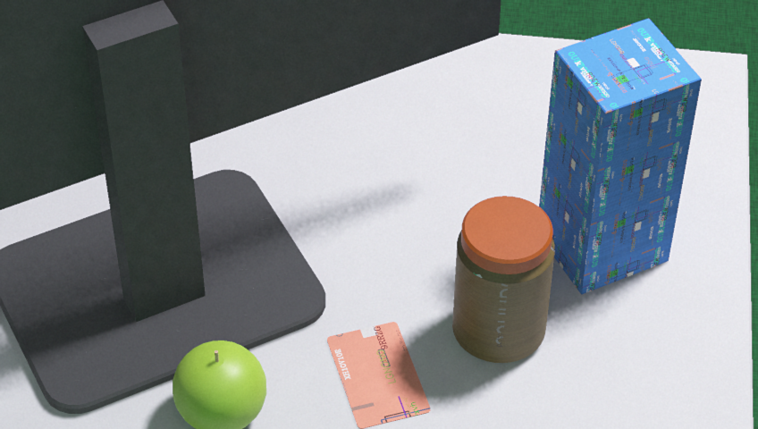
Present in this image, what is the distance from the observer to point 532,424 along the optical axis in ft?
4.337

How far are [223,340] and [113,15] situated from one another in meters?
0.280

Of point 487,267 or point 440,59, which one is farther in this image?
point 440,59

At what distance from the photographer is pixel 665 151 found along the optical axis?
4.338 ft

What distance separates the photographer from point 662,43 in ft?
4.283

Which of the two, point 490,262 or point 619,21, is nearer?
point 490,262

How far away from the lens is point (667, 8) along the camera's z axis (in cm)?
291.1

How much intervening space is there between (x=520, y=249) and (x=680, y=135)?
14.5 cm

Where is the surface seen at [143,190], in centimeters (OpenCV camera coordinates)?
(-16.1, -1.6, 127.7)

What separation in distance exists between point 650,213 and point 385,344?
216 mm

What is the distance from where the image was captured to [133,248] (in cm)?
131.2

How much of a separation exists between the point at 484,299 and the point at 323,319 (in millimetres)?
142

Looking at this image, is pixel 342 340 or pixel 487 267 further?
pixel 342 340

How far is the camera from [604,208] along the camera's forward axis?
1337 millimetres

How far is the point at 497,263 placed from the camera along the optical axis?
1.275 meters

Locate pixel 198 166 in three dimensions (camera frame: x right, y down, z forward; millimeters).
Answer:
(-143, -38, 1489)

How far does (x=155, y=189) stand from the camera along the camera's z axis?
128.2 centimetres
